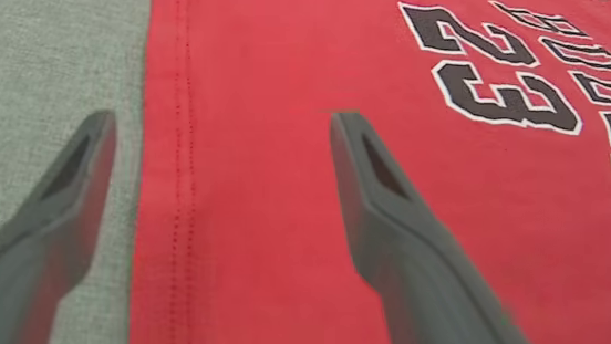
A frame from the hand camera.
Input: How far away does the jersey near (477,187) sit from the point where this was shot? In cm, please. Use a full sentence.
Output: The jersey near (477,187) is at a depth of 23.6cm.
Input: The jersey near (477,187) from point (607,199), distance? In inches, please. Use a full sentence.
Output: The jersey near (477,187) and point (607,199) sit about 2.7in from each other.
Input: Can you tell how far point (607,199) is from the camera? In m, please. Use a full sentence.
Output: The distance between the lens and point (607,199) is 0.263m.
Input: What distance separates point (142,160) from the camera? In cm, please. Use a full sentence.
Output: The camera is separated from point (142,160) by 18.1cm.
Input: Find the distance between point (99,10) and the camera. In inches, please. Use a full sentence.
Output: In camera coordinates, point (99,10) has a depth of 8.4in.
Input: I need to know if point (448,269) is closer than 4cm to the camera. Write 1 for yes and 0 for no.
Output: 0
